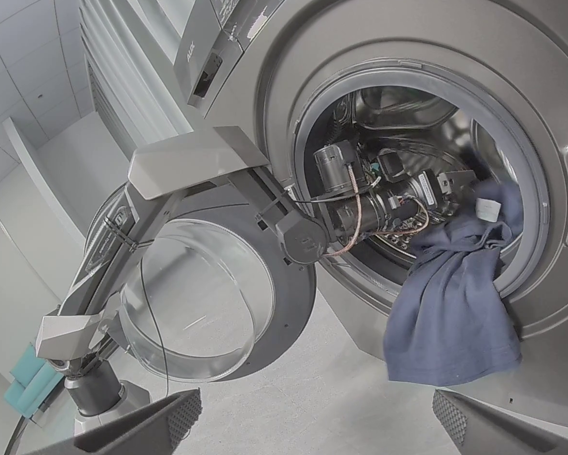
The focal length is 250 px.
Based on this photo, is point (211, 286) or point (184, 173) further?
point (211, 286)

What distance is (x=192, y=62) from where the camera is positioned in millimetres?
355

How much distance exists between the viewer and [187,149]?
25.3 cm

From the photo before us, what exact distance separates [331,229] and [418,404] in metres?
0.483

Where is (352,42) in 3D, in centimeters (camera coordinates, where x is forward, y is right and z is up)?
(19.6, 5.6, 16.9)

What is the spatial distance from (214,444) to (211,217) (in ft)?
2.479

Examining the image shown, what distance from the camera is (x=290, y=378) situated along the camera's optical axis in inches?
28.41

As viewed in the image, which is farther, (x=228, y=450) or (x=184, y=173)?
(x=228, y=450)

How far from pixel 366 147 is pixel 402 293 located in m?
0.405

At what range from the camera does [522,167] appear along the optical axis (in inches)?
5.62

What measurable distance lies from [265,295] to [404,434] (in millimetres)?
432

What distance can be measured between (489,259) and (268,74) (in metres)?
0.366

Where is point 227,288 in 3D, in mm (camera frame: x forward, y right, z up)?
(433, -102, -105)

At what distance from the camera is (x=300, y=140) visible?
320mm

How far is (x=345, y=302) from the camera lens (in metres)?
0.517

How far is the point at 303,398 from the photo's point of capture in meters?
0.625

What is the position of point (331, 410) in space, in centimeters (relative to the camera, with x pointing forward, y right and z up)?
(54.3, 11.9, -47.8)

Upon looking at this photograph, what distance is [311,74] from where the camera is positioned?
0.825 ft

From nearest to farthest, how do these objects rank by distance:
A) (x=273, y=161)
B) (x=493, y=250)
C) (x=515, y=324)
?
(x=515, y=324) < (x=493, y=250) < (x=273, y=161)

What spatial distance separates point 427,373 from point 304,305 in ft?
0.827

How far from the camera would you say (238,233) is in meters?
0.415

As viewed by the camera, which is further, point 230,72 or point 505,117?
point 230,72

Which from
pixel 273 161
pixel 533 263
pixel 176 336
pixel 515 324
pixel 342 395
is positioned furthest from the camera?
pixel 342 395
